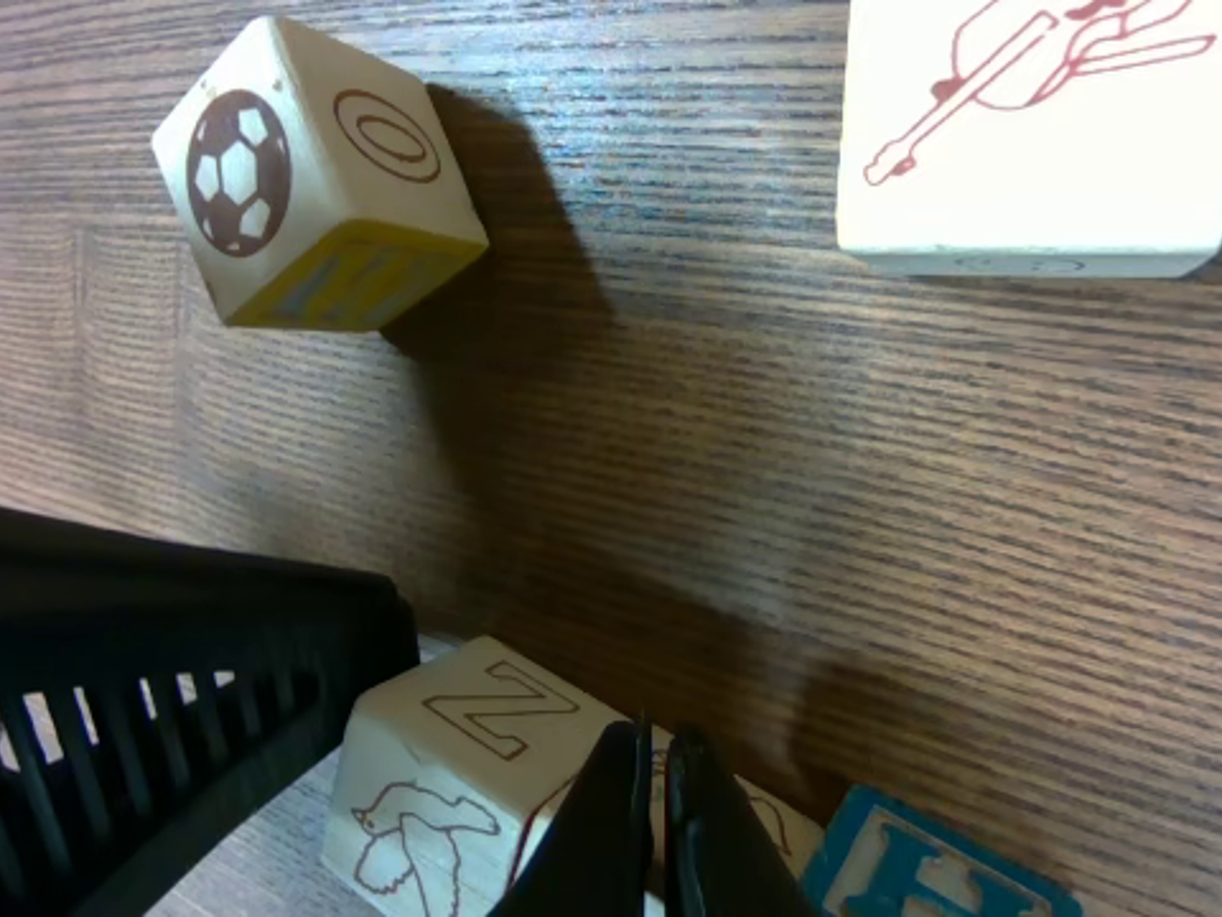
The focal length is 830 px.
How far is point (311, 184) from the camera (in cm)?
10.3
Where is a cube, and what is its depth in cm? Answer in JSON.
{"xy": [304, 161], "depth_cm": 10.3}
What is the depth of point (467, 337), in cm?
13.2
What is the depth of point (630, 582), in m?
0.124
